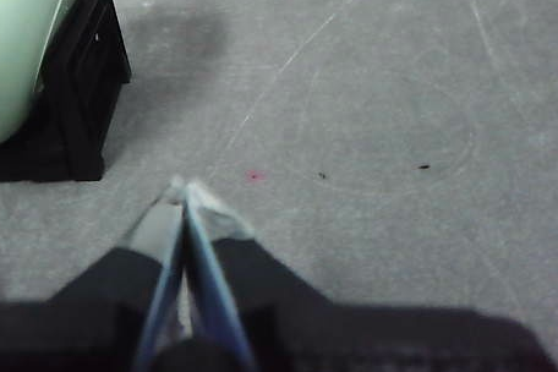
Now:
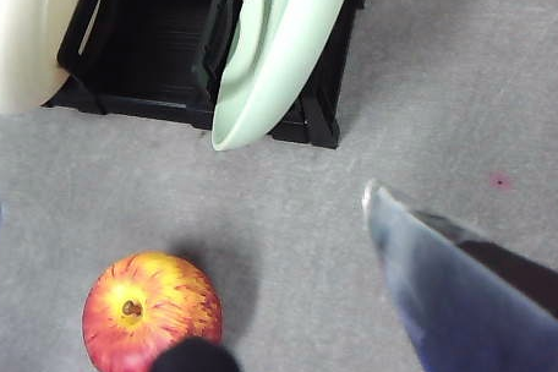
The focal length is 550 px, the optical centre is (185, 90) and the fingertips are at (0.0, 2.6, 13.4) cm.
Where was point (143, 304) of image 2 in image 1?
out of view
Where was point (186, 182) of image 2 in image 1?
out of view
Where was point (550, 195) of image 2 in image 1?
[298, 177]
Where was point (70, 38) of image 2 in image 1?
out of view
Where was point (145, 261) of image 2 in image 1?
out of view
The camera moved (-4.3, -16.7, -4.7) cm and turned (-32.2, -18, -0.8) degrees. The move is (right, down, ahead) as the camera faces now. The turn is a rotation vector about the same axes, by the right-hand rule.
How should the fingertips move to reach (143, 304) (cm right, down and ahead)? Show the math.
Match in image 1: out of view, so can't triangulate
Depth by eye: about 28.6 cm
Right of the camera = (x - centre x) * depth / focal length = (143 - 185) * 28.6 / 550 = -2.2 cm
Down from the camera = (y - centre y) * depth / focal length = (304 - 90) * 28.6 / 550 = 11.1 cm
From the fingertips = (right, down, depth) - fingertips = (-2.2, 11.1, 28.6) - (0.0, 2.6, 13.4) = (-2.2, 8.5, 15.2) cm
Between the fingers? no
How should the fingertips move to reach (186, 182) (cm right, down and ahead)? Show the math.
Match in image 1: out of view, so can't triangulate
Depth by eye: about 37.6 cm
Right of the camera = (x - centre x) * depth / focal length = (186 - 185) * 37.6 / 550 = 0.1 cm
Down from the camera = (y - centre y) * depth / focal length = (182 - 90) * 37.6 / 550 = 6.3 cm
From the fingertips = (right, down, depth) - fingertips = (0.1, 6.3, 37.6) - (0.0, 2.6, 13.4) = (0.1, 3.7, 24.2) cm
Between the fingers? no
